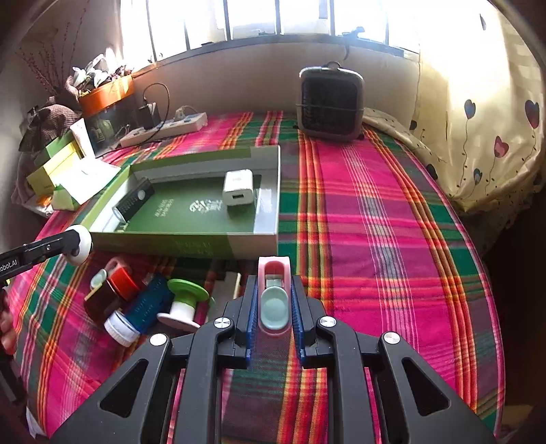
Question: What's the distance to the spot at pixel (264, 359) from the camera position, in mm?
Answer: 125 mm.

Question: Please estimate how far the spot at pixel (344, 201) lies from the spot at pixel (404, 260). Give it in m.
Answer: 0.096 m.

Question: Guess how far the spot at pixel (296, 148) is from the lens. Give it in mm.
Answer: 324 mm.

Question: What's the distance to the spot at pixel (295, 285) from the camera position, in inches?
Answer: 4.2 in.

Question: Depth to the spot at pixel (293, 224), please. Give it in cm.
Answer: 20.8 cm.

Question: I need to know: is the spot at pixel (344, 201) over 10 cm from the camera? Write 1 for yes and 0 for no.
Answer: 1

